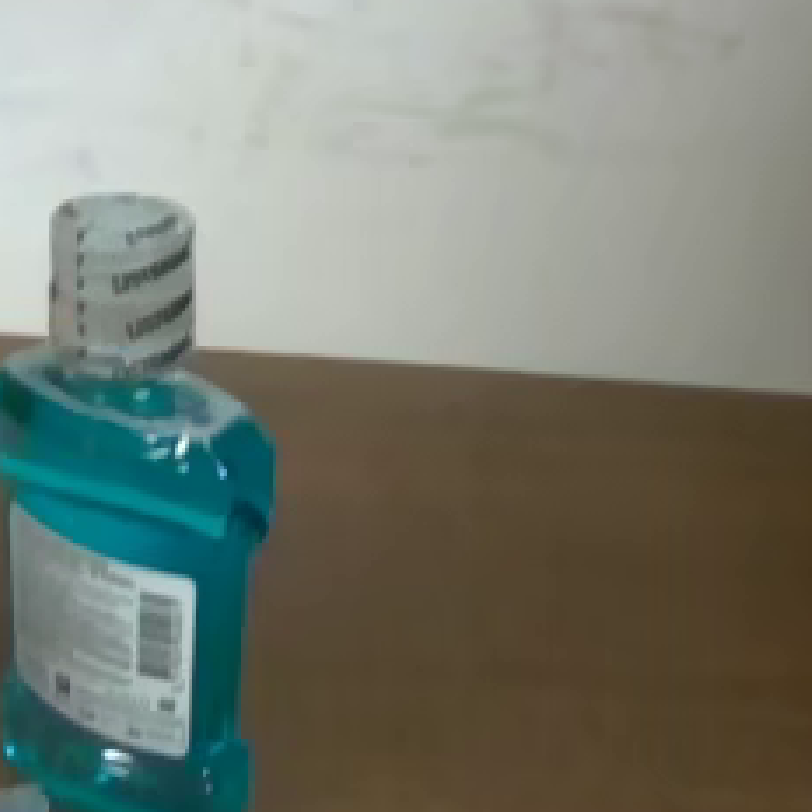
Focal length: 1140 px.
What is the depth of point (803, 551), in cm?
49.8
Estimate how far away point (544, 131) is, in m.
0.58
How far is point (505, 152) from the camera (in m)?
0.58
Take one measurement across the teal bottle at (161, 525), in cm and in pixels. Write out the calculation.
Real size ≈ 6.7 cm
Opposite edges: (8, 525), (271, 525)
Size in pixels = 271 - 8 = 263 px
